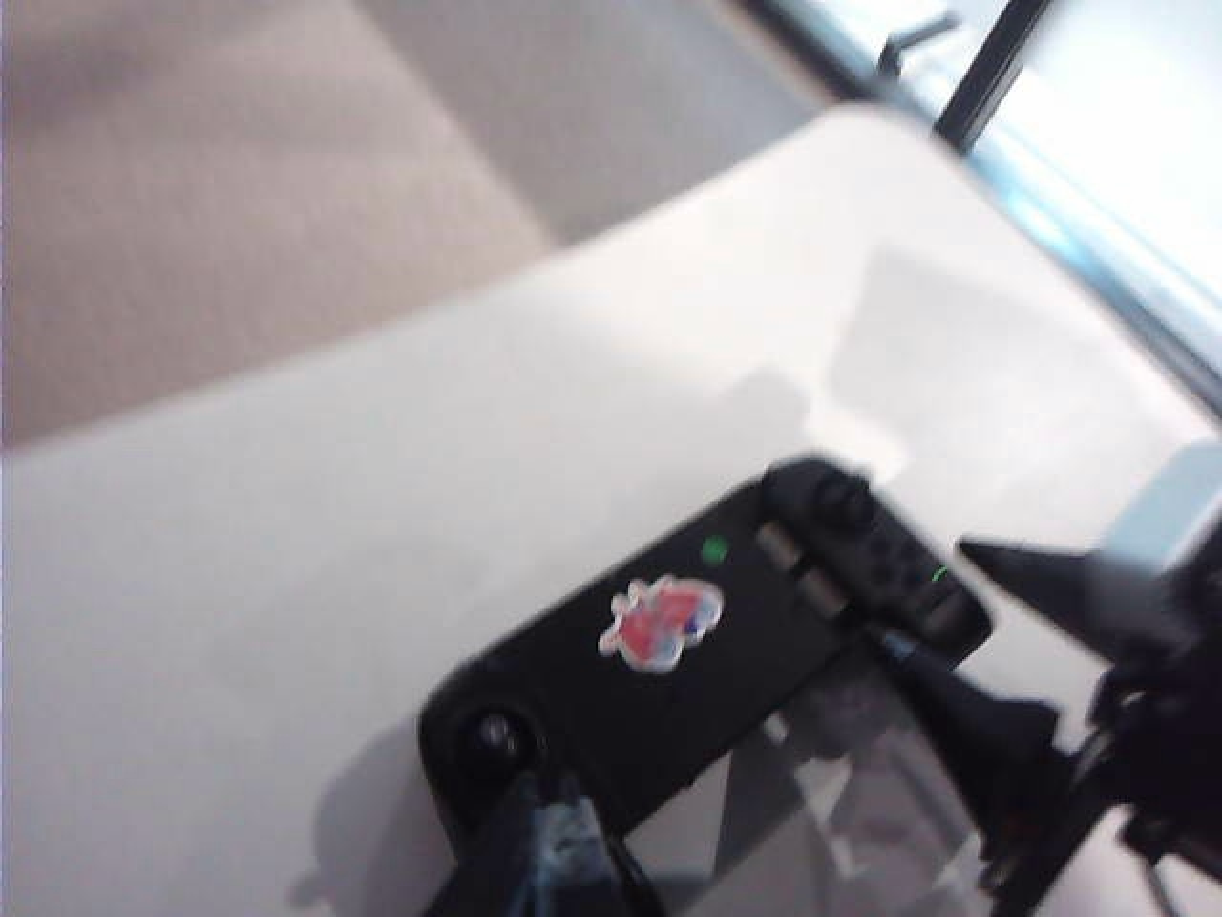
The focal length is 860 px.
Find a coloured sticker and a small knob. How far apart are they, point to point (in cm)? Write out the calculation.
Coloured sticker: at (663, 619), depth ~ 33.0 cm
Small knob: at (501, 730), depth ~ 28.9 cm
Offset across the image ~ 6.3 cm
Depth offset = 33.0 - 28.9 = 4.1 cm
Straight-line distance = sqrt(offset across the image**2 + depth offset**2) = sqrt(6.3**2 + 4.1**2) = 7.5 cm
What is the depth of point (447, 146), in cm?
146.0
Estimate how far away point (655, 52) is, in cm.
170.9
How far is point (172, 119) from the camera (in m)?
1.363
